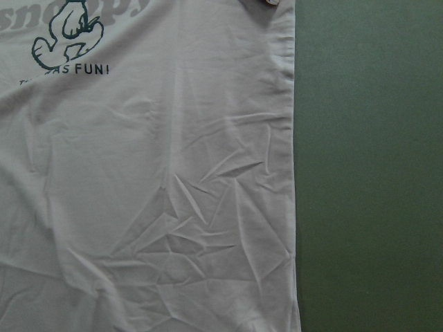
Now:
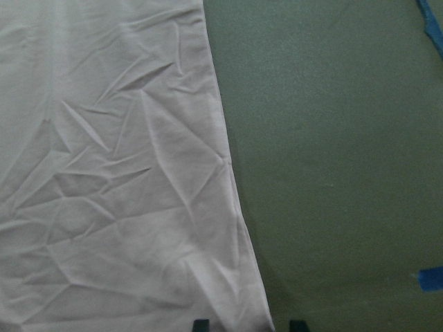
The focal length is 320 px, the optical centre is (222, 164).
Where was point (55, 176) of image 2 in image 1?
[166, 235]
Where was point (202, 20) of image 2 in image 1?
[290, 129]
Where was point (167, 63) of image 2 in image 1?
[258, 162]
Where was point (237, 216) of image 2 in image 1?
[293, 301]
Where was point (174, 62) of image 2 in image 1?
[263, 161]
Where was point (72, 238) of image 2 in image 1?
[174, 285]
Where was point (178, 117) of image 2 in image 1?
[260, 210]
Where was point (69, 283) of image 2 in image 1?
[170, 316]
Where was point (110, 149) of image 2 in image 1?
[207, 223]
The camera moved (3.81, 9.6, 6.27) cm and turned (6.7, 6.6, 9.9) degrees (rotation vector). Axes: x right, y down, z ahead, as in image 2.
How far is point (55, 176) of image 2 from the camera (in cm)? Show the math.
In image 1: (166, 235)
Lens distortion: small
With the camera's turn undone = (166, 235) rotated by (-6.7, -6.6, -9.9) degrees = (142, 290)
Shift in y = 290 − 176 = 114 px
Pixels from centre = 290 − 164 = 126 px
Depth = (focal length × move down − pixels from centre × move ahead) ÷ shift = (320 × 9.6 − 126 × 6.27) ÷ 114 = (3072 − 790.02) ÷ 114 = 2281.98 ÷ 114 = 20.0 cm
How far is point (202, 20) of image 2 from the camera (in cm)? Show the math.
In image 1: (290, 129)
Lens distortion: small
With the camera's turn undone = (290, 129) rotated by (-6.7, -6.6, -9.9) degrees = (248, 159)
Shift in y = 159 − 20 = 139 px
Pixels from centre = 159 − 164 = -5 px
Depth = (focal length × move down − pixels from centre × move ahead) ÷ shift = (320 × 9.6 − (-5) × 6.27) ÷ 139 = (3072 − (-31.35)) ÷ 139 = 3103.35 ÷ 139 = 22.3 cm
